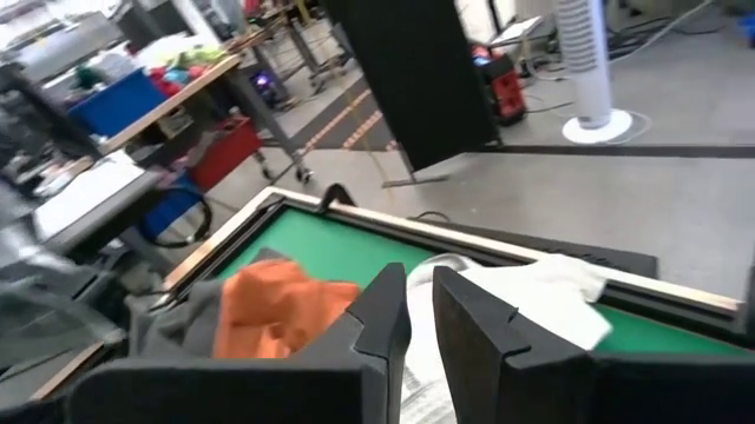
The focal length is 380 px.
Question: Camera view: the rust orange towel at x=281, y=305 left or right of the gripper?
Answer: left

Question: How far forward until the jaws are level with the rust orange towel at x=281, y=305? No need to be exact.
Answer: about 29 centimeters

